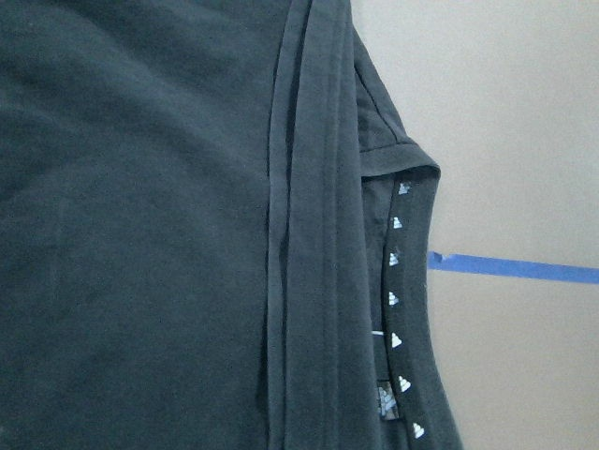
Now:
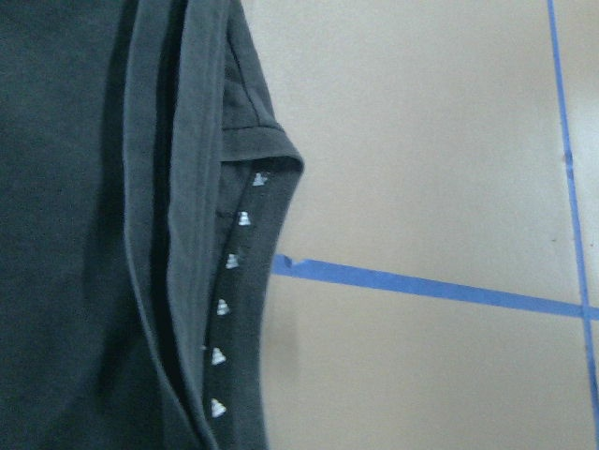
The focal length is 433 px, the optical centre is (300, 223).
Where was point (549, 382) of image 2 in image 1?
out of view
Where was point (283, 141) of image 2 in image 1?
[419, 153]
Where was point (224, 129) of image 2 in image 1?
[368, 150]
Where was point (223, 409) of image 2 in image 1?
[408, 384]
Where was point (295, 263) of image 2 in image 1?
[444, 258]
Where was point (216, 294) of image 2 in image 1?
[385, 288]
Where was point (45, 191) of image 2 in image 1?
[252, 214]
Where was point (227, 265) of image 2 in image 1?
[390, 263]
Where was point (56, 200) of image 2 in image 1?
[260, 220]
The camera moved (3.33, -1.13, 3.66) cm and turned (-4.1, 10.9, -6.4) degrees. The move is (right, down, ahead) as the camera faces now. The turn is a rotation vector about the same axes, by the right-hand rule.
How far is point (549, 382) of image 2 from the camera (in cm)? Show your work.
In image 1: out of view, so can't triangulate
Estimated depth ≈ 29.2 cm
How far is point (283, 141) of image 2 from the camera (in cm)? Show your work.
In image 1: (419, 153)
Lens distortion: small
Corrected for the turn = (419, 153) rotated by (4.1, -10.9, 6.4) degrees = (343, 133)
Shift in x = 343 − 283 = 60 px
Pixels from centre = 343 − 300 = 43 px
Depth = (focal length × move right − pixels from centre × move ahead) ÷ shift = (433 × 3.33 − 43 × 3.66) ÷ 60 = (1441.89 − 157.38) ÷ 60 = 1284.51 ÷ 60 = 21.4 cm
